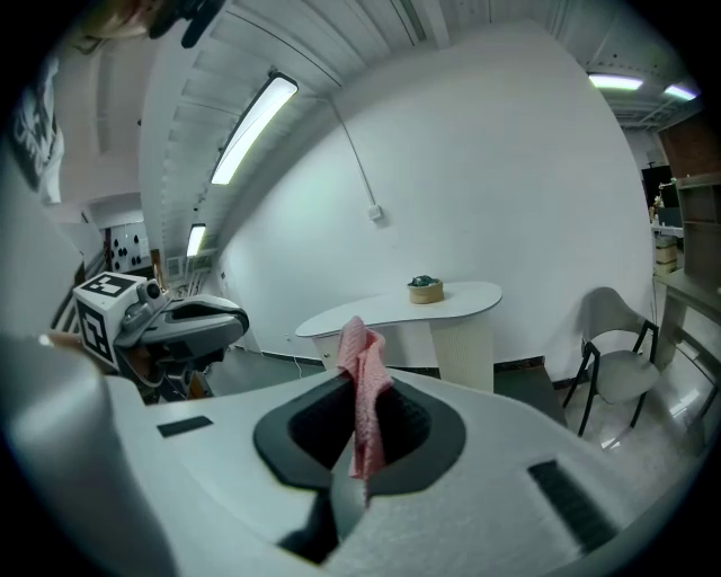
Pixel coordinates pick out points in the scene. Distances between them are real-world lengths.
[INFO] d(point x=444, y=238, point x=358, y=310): 71.9cm
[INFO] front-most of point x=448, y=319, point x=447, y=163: Point x=448, y=319
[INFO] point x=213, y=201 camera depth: 190.2cm
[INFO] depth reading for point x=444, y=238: 100.0cm
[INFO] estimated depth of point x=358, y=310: 107.8cm
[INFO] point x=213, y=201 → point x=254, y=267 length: 122.6cm
